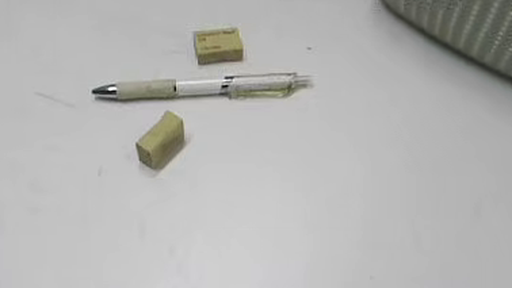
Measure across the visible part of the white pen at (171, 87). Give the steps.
Actual span ≈ 14.5 cm
Edge pixels: (92, 90), (310, 83)
Apparent span = sqrt((310 - 92)^2 + (90 - 83)^2) = 218 px
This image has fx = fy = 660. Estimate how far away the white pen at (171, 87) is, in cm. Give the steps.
Depth = focal length * actual span / apparent span = 660 * 14.5 / 218 = 43.9 cm
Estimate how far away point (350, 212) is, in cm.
41.5
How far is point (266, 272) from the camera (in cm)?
39.1
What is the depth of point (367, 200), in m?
0.42
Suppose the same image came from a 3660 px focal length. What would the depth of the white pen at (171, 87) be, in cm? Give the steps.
Depth = focal length * actual span / apparent span = 3660 * 14.5 / 218 = 243.4 cm
